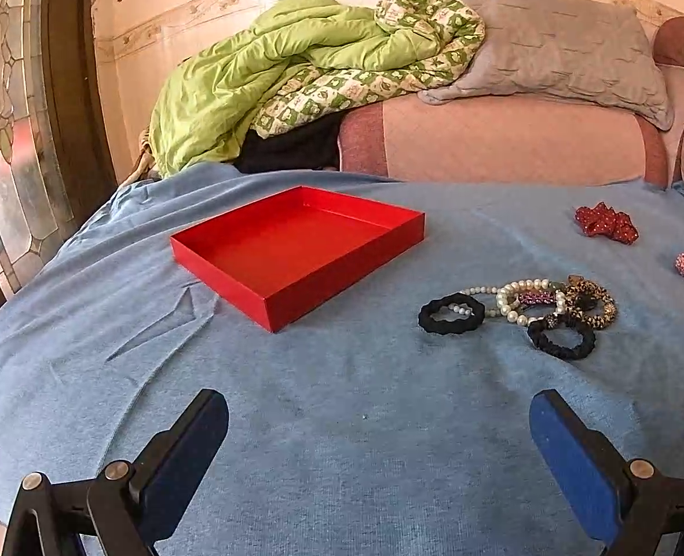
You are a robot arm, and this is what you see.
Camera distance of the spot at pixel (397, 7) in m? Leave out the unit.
0.594
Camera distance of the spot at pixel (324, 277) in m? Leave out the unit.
0.323
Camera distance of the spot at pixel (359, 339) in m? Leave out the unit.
0.282
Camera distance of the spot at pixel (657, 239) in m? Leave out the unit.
0.372
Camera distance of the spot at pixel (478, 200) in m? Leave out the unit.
0.542
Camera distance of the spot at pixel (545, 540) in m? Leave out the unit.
0.119
